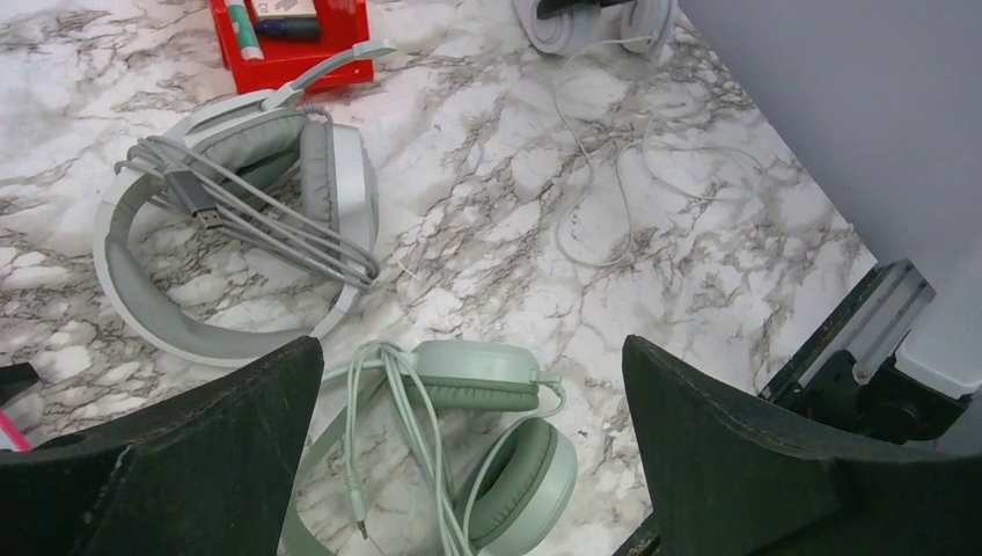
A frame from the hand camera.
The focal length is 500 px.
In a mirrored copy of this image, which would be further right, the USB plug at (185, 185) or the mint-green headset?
The USB plug
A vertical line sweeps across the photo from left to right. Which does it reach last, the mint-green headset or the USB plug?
The mint-green headset
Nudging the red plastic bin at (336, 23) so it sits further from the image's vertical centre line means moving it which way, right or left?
Left
